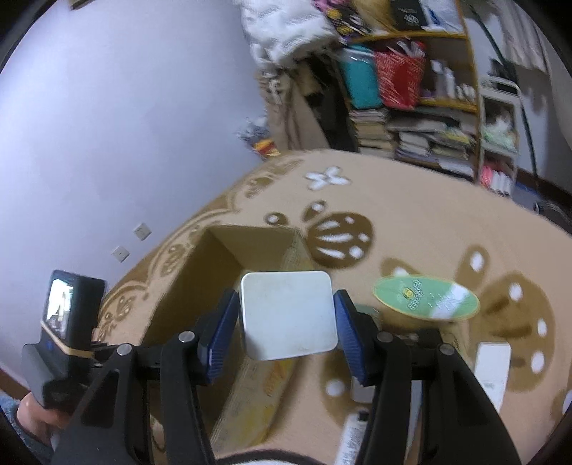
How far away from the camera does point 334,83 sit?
39.73 inches

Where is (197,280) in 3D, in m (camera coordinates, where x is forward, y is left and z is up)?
(0.277, 0.117, -0.057)

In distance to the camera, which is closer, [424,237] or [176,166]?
[424,237]

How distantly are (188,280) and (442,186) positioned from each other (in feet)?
1.47

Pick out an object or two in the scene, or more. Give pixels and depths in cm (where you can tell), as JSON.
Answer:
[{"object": "white tube", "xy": [352, 440]}, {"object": "white square block", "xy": [289, 315], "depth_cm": 10.9}, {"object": "box", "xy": [200, 286], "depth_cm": 28.3}, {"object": "green oval card", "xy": [425, 297], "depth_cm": 21.9}, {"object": "white remote", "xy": [492, 372]}]

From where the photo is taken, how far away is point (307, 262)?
24.4cm

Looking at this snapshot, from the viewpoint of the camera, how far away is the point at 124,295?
0.46 m

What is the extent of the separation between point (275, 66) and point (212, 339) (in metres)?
1.16

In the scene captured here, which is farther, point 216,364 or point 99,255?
point 99,255

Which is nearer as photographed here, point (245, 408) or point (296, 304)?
point (296, 304)

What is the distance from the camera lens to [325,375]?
214 mm

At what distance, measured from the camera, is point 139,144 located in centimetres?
93.5

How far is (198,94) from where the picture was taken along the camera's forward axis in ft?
3.29

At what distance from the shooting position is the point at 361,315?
0.09 m

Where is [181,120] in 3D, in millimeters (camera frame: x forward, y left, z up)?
(1019, 581, 660)

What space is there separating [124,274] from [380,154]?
5.549ft

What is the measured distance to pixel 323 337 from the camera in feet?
0.35

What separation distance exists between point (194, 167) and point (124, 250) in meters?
0.68
